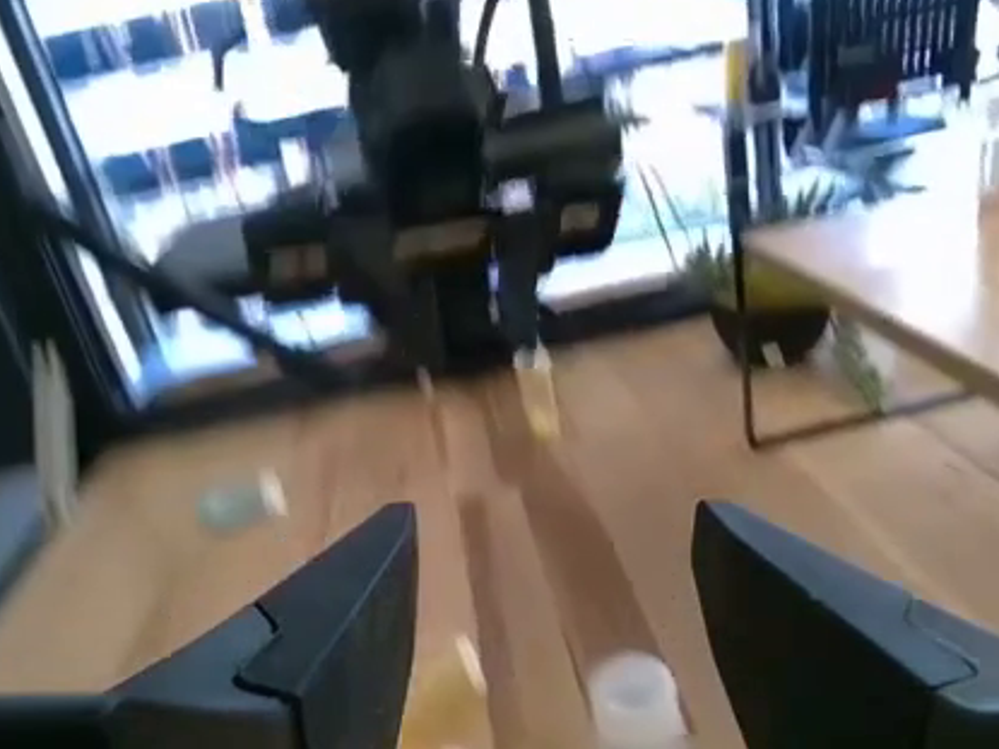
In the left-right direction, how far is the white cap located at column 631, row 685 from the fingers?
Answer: 1.5 inches right
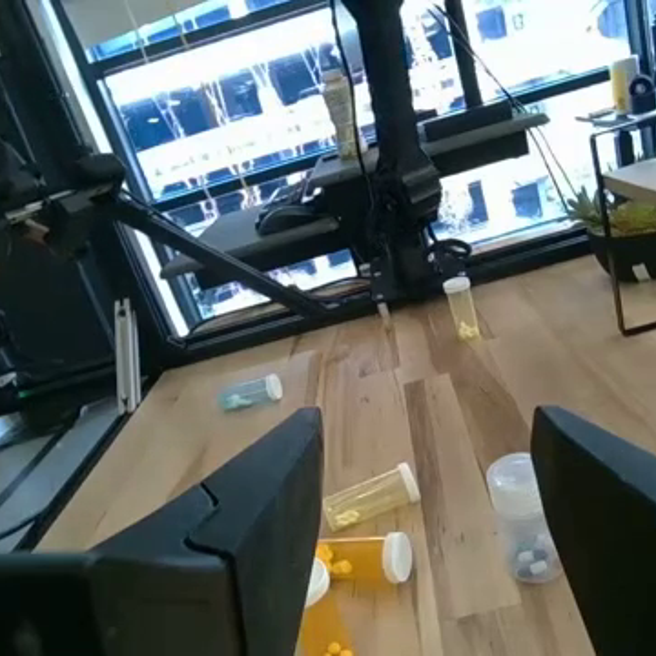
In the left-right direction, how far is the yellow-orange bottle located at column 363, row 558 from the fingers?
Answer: 0.9 inches left
